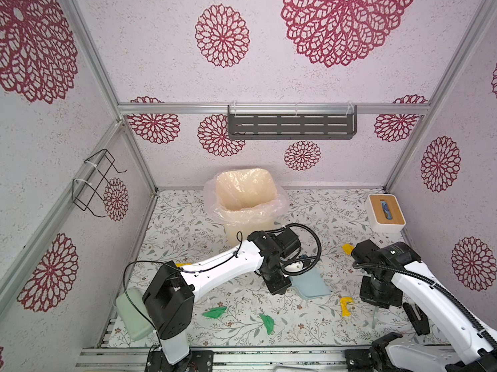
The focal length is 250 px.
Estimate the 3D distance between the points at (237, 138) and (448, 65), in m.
0.793
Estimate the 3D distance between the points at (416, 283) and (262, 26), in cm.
81.6
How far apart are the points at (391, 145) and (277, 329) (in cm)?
91.1
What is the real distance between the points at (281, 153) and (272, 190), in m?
0.332
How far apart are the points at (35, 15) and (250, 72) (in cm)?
57.5
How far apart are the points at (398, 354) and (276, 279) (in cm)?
34.9
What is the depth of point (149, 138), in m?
1.056
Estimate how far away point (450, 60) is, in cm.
83.1
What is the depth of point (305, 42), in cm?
79.1
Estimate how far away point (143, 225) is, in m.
1.147
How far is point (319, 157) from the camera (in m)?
1.156
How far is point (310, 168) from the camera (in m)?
1.202
